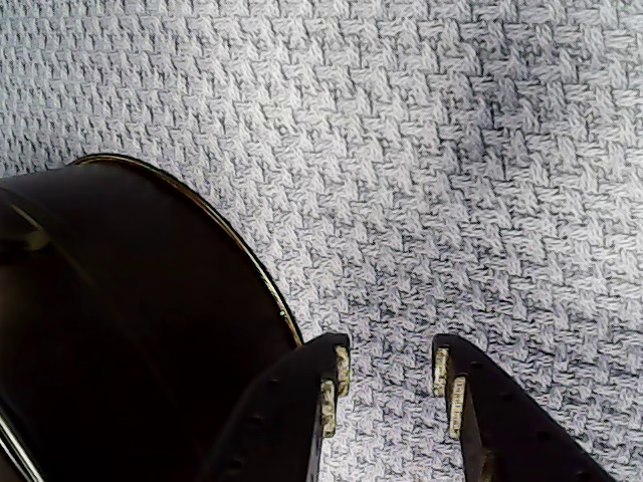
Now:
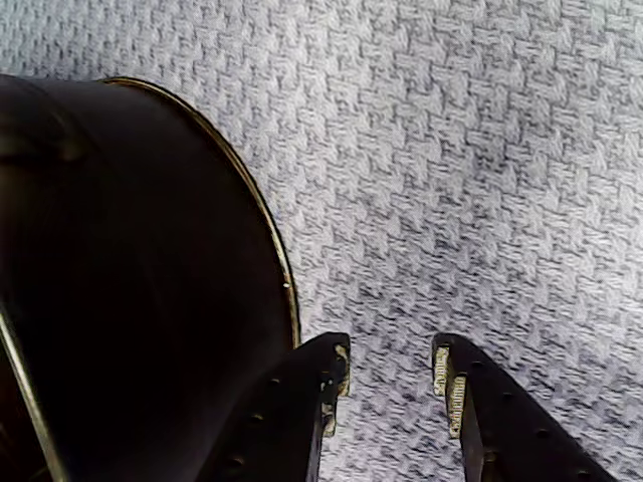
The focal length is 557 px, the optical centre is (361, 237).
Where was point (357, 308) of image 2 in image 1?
[351, 320]
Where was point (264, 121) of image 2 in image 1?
[219, 163]
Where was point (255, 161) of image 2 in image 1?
[223, 203]
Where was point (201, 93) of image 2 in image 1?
[159, 152]
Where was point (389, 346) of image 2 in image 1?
[390, 349]
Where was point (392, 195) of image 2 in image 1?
[350, 203]
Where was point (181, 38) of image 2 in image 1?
[128, 105]
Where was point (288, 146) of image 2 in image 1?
[247, 181]
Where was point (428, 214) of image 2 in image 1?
[388, 213]
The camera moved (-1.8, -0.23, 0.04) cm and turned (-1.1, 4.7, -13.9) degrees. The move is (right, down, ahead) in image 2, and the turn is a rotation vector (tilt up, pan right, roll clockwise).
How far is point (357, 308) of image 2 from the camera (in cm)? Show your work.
Match in image 1: (351, 320)
Lens distortion: small
Without the rotation = (351, 320) rotated by (1.1, -4.7, 13.9) degrees = (287, 299)
Disparity in x = 287 - 357 = -70 px
Pixels from centre = 287 - 361 = -74 px
Depth = (focal length × move right - pixels from centre × move ahead) / disparity = (557 × (-1.8) - (-74) × 0.04) / (-70) = (-1002.6 - (-2.96)) / (-70) = -999.64 / (-70) = 14.3 cm
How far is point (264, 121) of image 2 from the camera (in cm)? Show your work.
Match in image 1: (219, 163)
Lens distortion: too large to triangulate
Depth by eye ≈ 13.9 cm
